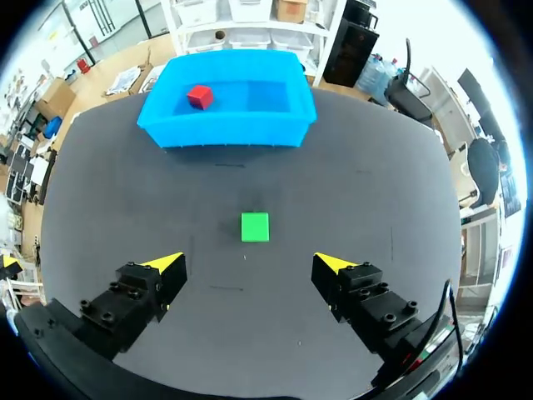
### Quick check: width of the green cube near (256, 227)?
0.030 meters, roughly.

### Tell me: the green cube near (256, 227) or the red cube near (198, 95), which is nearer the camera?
The green cube is closer.

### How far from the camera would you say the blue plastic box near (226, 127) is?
That's 0.202 meters.

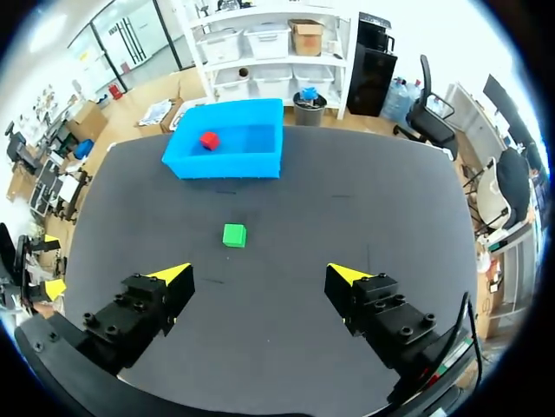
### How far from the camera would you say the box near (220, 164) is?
That's 0.309 meters.

